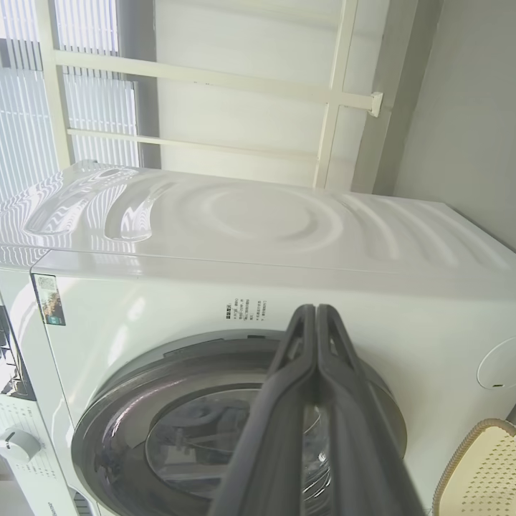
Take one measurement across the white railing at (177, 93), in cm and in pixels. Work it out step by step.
Actual span: about 93.5 cm
Endpoints: (46, 93), (381, 93)
Span in the image = 381 - 46 = 335 px
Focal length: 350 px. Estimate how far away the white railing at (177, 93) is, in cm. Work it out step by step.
Distance from the camera = focal length * actual span / span in the image = 350 * 93.5 / 335 = 97.7 cm
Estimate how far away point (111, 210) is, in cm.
46.8
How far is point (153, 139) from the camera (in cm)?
103.2
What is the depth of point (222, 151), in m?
1.08
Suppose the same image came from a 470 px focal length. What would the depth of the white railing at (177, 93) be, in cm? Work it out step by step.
Distance from the camera = focal length * actual span / span in the image = 470 * 93.5 / 335 = 131.2 cm
